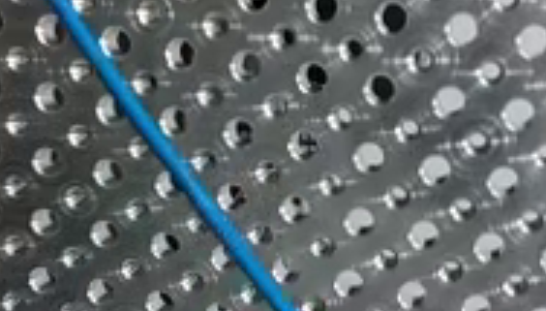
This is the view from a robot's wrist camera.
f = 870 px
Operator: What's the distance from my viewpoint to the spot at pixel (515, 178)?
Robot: about 24.9 cm
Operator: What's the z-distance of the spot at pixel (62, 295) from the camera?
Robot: about 29.0 cm
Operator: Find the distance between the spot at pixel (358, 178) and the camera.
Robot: about 25.9 cm
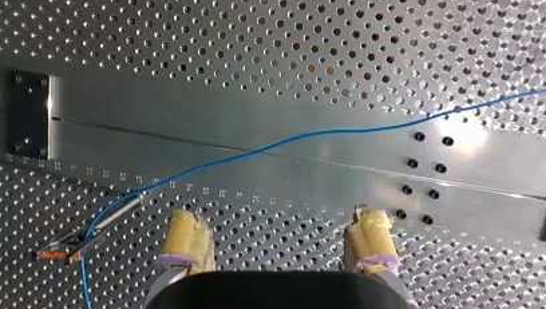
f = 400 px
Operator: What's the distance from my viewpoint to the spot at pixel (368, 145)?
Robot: about 44.5 cm
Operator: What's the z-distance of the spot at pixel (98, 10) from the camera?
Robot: about 44.4 cm
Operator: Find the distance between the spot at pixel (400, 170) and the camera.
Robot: about 44.8 cm
